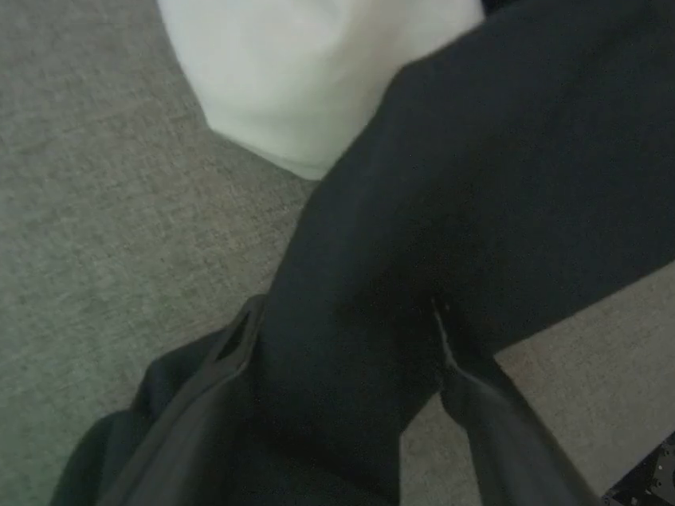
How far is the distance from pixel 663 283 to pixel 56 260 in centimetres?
21.0

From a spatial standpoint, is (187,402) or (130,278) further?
(130,278)

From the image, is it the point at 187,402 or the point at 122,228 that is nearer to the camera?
the point at 187,402

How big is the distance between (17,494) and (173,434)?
0.187 ft

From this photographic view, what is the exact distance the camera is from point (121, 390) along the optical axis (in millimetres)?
98

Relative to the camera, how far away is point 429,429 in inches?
4.88

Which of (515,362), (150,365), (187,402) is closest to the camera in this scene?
(187,402)

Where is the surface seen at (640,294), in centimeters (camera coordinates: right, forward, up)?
(12.2, 14.9, -1.7)

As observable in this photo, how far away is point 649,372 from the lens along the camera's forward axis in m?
0.149

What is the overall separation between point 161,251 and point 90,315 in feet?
0.073

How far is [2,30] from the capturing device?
0.356ft

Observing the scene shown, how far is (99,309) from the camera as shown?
100mm

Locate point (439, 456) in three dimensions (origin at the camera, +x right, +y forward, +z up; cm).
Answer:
(3.2, 12.4, -6.5)

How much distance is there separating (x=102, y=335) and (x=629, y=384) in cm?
18.2

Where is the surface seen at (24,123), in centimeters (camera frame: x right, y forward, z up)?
(-8.1, 10.4, 3.4)

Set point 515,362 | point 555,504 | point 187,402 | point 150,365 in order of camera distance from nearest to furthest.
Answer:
point 555,504 < point 187,402 < point 150,365 < point 515,362

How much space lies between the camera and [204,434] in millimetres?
68

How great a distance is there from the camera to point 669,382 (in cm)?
15.2

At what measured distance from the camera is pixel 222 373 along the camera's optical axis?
80 millimetres

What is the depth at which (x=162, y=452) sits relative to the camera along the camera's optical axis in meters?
0.064

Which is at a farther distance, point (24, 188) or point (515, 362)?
point (515, 362)

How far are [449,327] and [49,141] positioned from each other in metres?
0.112
